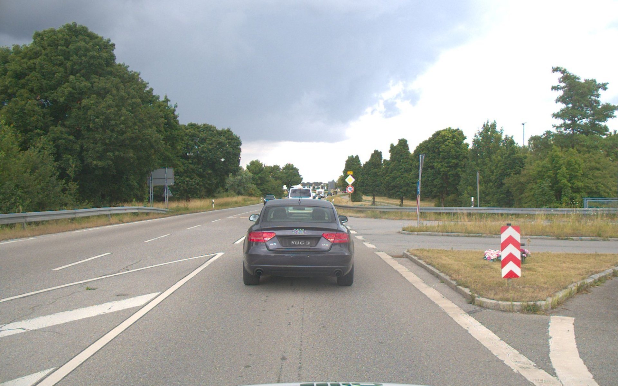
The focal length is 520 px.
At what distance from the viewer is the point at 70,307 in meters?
6.80

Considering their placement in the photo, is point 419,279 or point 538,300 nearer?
point 538,300

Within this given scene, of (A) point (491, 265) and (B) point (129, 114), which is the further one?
(B) point (129, 114)

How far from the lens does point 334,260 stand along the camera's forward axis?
25.4ft

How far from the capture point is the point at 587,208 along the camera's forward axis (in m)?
28.9

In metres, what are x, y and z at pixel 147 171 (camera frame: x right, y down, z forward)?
(-11.49, -1.18, 35.98)

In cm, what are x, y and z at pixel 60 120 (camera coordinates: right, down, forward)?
(-1721, -451, 3535)

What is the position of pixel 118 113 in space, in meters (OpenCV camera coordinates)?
(-12.17, -4.56, 32.41)

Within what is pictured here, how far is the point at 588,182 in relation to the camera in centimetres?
3241

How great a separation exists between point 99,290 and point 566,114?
3599cm

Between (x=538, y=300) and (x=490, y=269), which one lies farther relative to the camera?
(x=490, y=269)

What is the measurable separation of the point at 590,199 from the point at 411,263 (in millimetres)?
23175

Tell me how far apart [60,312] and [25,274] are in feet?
12.0

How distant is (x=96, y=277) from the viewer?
30.8 feet

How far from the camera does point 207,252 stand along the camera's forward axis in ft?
43.8

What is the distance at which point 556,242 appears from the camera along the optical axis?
17.7 metres

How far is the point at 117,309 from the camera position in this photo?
674 centimetres

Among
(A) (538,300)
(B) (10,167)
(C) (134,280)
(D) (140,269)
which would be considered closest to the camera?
(A) (538,300)

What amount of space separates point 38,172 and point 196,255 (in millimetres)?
13958

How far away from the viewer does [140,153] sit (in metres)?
37.6

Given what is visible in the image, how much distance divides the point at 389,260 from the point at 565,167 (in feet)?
78.5

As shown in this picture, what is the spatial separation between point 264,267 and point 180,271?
10.4 feet

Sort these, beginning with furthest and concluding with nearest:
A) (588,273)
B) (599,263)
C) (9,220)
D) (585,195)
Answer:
(585,195) > (9,220) > (599,263) > (588,273)
